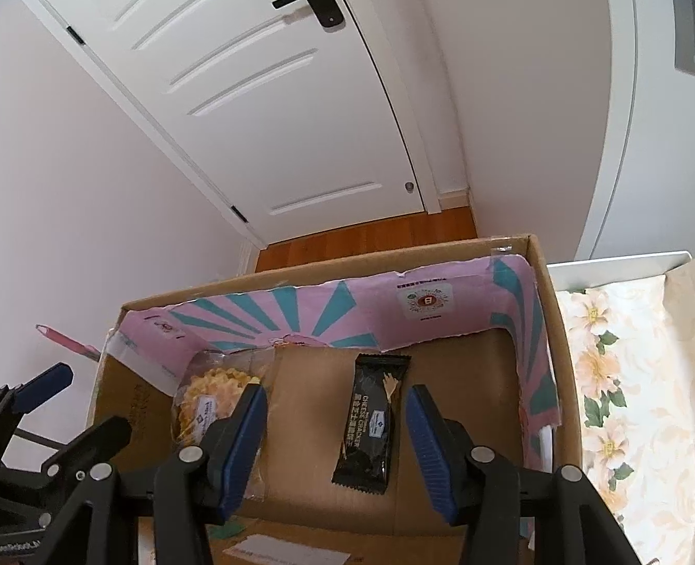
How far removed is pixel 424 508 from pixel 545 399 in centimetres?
11.2

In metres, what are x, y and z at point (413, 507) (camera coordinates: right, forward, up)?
(0.045, 0.165, -0.143)

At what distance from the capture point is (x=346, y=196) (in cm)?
122.4

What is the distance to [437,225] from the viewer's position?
1213 mm

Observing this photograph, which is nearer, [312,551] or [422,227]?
[312,551]

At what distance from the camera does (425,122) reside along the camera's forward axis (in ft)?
2.995

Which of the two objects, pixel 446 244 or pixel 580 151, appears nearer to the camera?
pixel 446 244

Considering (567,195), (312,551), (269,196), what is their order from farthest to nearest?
(269,196) → (567,195) → (312,551)

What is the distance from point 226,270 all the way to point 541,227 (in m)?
1.215

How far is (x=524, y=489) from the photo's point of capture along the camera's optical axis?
2.42 inches

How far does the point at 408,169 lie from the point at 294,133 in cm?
42.0

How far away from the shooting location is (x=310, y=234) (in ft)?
4.673

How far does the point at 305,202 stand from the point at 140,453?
3.791ft

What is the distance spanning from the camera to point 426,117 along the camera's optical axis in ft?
2.950

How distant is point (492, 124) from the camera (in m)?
0.441

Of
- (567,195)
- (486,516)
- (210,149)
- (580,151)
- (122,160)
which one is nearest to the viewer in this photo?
(486,516)

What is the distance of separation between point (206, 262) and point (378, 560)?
48.15 inches

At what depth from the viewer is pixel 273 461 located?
21.3 cm

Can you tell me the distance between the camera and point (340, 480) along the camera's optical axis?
0.625ft

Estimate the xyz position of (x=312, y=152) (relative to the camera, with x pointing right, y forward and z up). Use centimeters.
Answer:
(-11.6, 104.4, 45.5)

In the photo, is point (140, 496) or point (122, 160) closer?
point (140, 496)

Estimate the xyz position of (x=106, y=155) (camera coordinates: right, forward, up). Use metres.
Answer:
(-0.760, 0.747, 0.434)

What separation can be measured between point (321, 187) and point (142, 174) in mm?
668
